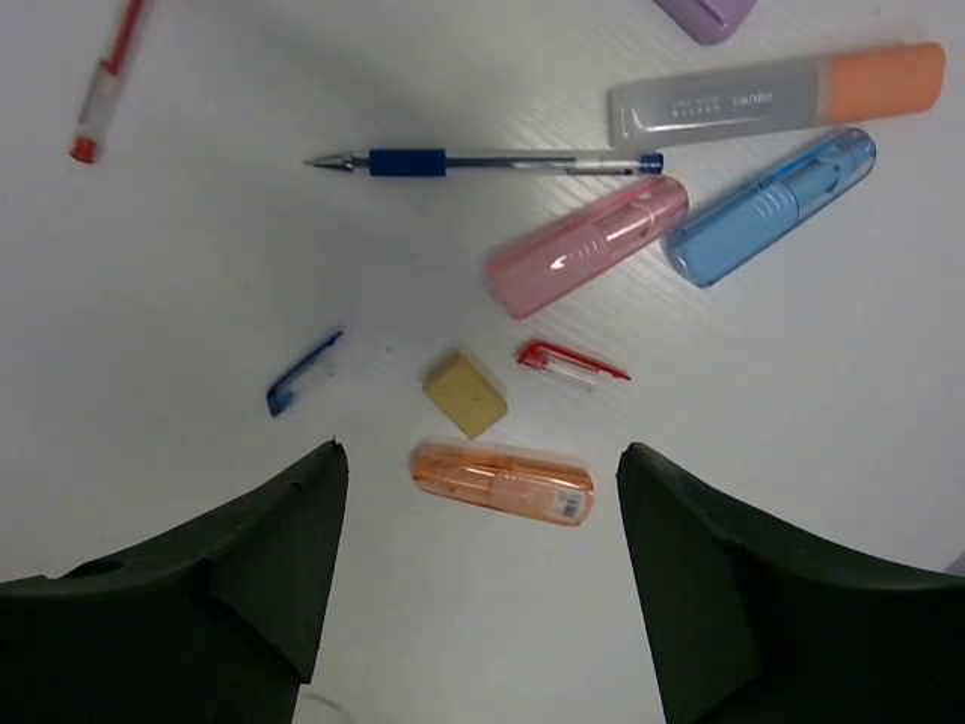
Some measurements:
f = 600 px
### To crop this photo so the red pen near (106, 83) is cut out but the blue pen near (739, 227) stays in, which side should be trimmed: left or right? Return JSON.
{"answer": "left"}

### Would the pink marker near (558, 260) have to move leftward in the image to sit directly above or below the blue pen near (739, 227)? Return JSON.
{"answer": "no"}

### Turn this picture upside down. Is the red pen near (106, 83) then on the left or right of the pink marker near (558, 260)? Return JSON.
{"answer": "right"}

### Viewed upside down, would the pink marker near (558, 260) look lower in the photo than the red pen near (106, 83)? Return JSON.
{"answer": "no"}

